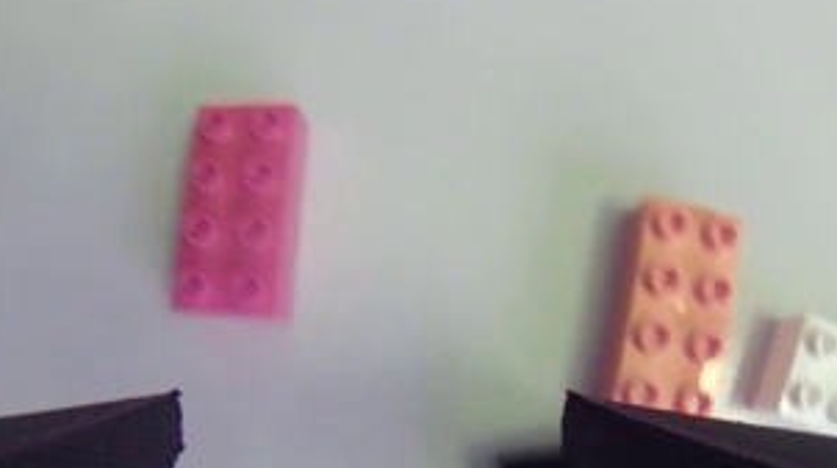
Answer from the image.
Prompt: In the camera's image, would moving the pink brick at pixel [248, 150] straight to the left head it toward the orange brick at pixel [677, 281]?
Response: no

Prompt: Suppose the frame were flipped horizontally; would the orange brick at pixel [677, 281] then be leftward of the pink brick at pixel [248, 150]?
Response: yes

